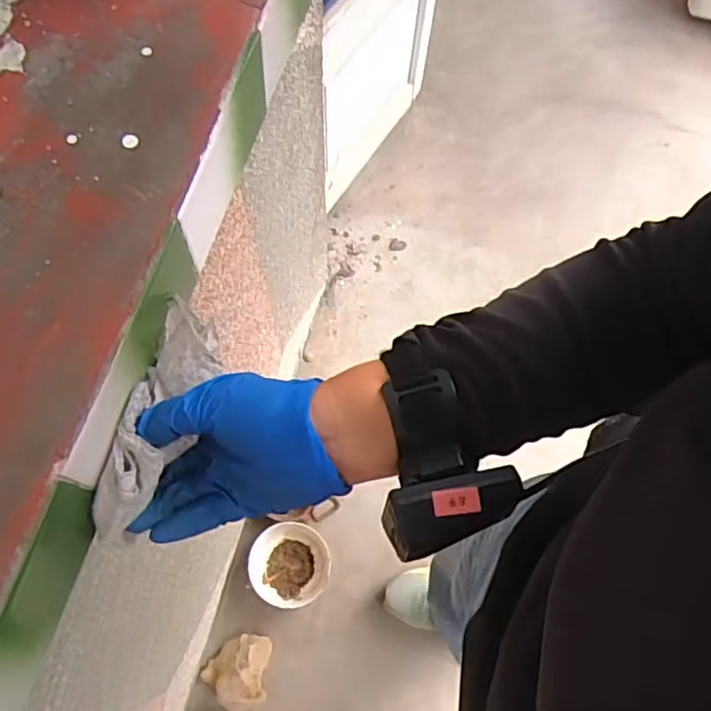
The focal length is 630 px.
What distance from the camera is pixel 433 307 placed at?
1.499m

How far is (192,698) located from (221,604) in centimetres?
16.8

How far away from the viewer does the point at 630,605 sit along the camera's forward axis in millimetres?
173

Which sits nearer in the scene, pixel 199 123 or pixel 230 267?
pixel 199 123

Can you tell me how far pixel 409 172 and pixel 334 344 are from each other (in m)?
0.527

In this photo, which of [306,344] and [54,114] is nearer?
[54,114]

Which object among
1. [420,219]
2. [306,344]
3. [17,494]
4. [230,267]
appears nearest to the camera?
[17,494]

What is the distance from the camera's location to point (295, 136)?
2.702ft

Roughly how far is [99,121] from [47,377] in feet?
0.536

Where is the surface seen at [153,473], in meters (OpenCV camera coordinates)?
(-0.110, 0.064, 0.340)

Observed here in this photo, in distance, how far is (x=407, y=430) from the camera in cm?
31.5

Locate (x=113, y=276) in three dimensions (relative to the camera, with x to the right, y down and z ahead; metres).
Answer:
(-0.134, -0.044, 0.344)

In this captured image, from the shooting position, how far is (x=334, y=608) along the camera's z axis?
4.208 ft

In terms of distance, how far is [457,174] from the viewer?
1658mm

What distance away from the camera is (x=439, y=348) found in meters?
0.329

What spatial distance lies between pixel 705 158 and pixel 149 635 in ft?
6.047

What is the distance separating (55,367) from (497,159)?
1.576 metres

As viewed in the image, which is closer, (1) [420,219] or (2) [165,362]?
(2) [165,362]

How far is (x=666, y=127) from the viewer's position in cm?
180.2

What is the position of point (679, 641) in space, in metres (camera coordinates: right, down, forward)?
(0.080, 0.070, 0.157)

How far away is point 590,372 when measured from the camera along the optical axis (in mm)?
312

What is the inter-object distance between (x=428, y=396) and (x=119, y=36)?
0.310 m

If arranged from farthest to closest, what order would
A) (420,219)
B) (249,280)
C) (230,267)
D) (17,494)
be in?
(420,219) > (249,280) > (230,267) > (17,494)
